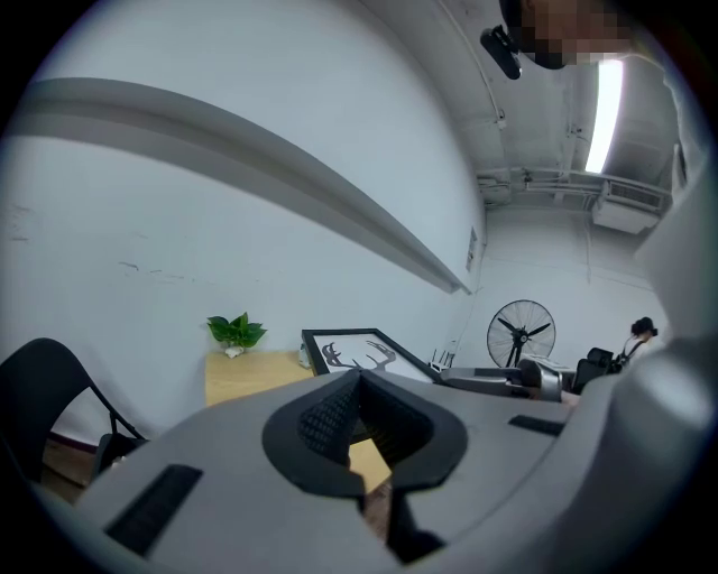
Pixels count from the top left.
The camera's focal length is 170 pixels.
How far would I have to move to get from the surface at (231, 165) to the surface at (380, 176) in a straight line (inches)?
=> 24.6
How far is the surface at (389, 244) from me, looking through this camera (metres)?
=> 1.101
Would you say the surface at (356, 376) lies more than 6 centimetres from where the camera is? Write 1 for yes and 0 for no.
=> 1
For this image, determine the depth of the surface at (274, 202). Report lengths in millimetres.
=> 589
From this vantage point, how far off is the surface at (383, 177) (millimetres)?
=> 723
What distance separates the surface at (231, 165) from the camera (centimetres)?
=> 44.7
